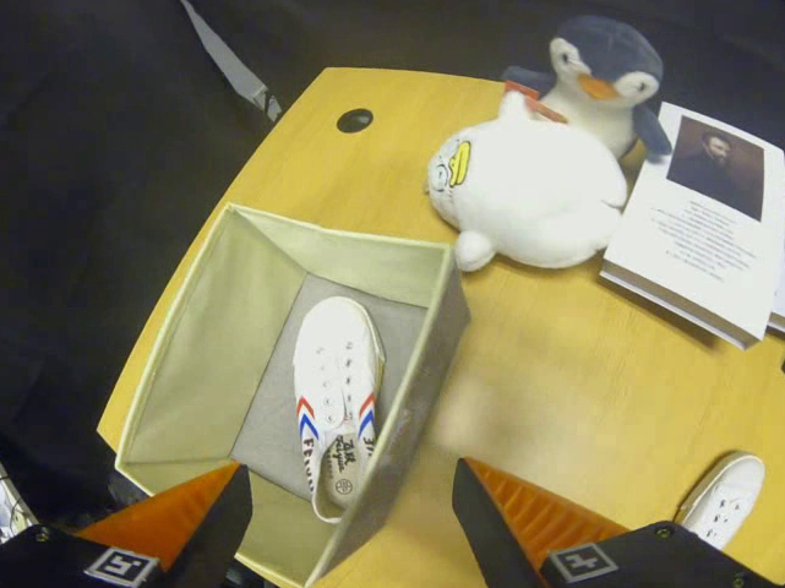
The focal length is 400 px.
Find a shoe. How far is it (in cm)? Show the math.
Pixel: (338, 357)
Opposite edges: (296, 409), (374, 409)
Span in pixels = 374 - 296 = 78 px
True span ~ 6.9 cm
Distance = focal length * true span / span in pixels = 400 * 6.9 / 78 = 35.4 cm
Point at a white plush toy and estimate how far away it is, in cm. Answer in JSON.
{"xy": [523, 173], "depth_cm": 30.0}
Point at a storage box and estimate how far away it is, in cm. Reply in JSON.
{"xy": [213, 415], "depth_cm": 38.1}
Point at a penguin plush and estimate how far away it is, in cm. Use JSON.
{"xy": [605, 79], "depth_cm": 22.9}
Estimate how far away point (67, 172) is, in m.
0.623
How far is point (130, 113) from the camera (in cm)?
66.4
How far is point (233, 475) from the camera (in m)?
0.135
